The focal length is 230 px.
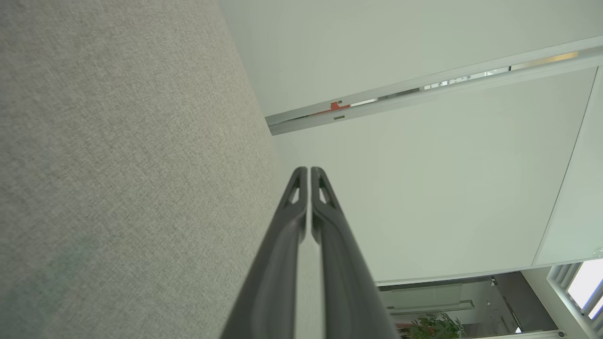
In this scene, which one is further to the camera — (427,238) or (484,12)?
(427,238)

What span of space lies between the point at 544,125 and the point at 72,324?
3.556ft

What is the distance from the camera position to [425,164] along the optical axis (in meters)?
0.812

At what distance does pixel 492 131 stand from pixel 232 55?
2.667 feet

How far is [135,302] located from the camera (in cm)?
14.7

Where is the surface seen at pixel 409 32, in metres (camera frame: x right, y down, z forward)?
(0.285, -0.345, 0.601)

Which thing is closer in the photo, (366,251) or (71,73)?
(71,73)

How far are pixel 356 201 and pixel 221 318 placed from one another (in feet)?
2.532

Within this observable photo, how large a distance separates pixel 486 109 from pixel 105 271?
0.911 meters

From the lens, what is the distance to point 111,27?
162 millimetres

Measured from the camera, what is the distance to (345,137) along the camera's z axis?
0.783 meters

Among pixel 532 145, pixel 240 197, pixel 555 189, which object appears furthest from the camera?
pixel 555 189

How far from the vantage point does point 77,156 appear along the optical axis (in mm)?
129

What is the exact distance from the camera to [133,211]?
156 millimetres

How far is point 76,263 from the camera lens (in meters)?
0.121

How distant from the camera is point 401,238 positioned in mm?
1022

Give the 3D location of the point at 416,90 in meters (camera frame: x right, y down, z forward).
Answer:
(0.342, -0.216, 0.683)

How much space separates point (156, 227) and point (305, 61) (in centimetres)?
61.3

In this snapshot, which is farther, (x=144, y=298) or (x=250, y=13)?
(x=250, y=13)

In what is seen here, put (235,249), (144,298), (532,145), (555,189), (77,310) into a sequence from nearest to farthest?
(77,310) → (144,298) → (235,249) → (532,145) → (555,189)

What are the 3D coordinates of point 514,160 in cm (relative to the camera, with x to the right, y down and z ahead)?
(73.3, -0.7, 76.7)

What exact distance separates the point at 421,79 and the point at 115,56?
71.2 cm

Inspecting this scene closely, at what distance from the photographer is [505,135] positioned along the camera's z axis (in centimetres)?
72.5
